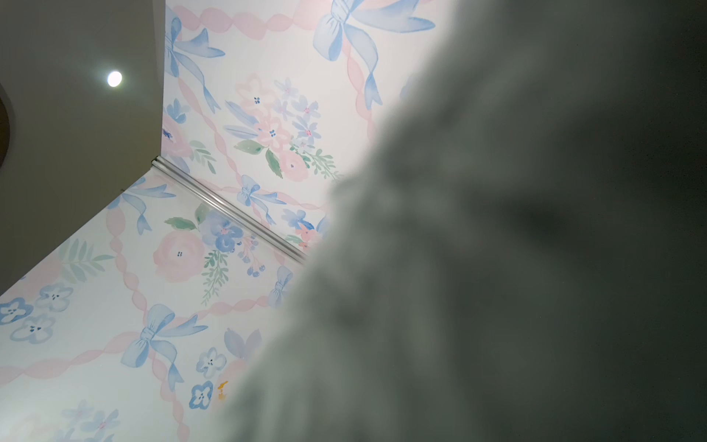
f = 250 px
what is distance of point x=129, y=364 to the camera
Answer: 24.0 inches
Is distance camera to point x=94, y=224 smaller than 20 inches?
Answer: No
depth from camera for point x=425, y=54
Answer: 14.9 inches
Does the camera see point x=343, y=23 from a shorter distance than point x=216, y=240?
Answer: Yes
Distance of point x=95, y=235 from camera < 10 inches?
Answer: No
Distance from point x=425, y=54 to point x=129, y=364?
Answer: 35.1 inches
Please report the distance between the lens and point x=211, y=392.
Answer: 26.6 inches
How long would a straight line from point x=216, y=240 to point x=343, y=23 be?
Answer: 27.8 inches
